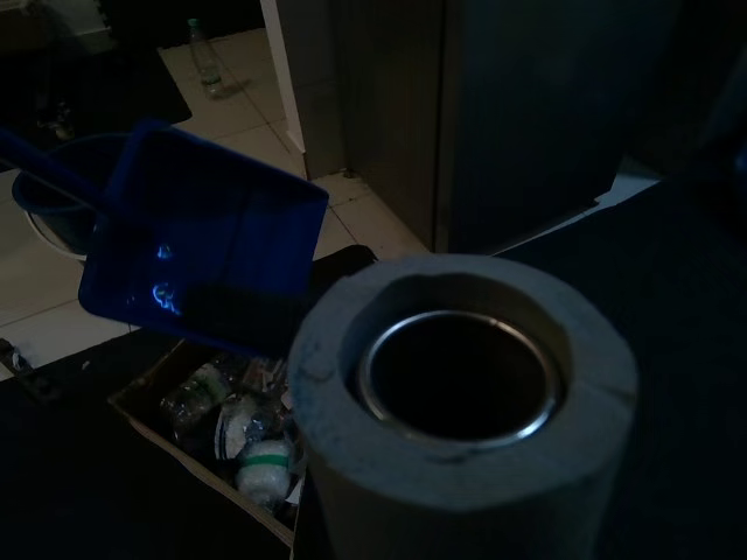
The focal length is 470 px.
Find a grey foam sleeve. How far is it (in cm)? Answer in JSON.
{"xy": [400, 496], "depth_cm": 6.5}
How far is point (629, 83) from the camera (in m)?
0.94
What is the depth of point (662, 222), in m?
1.07
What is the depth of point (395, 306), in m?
0.10
